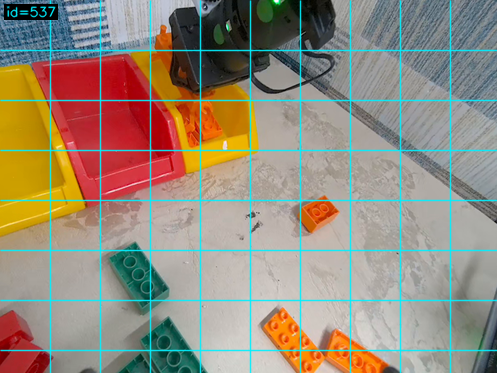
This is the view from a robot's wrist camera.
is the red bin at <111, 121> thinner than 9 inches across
yes
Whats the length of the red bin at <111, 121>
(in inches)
7.2 inches
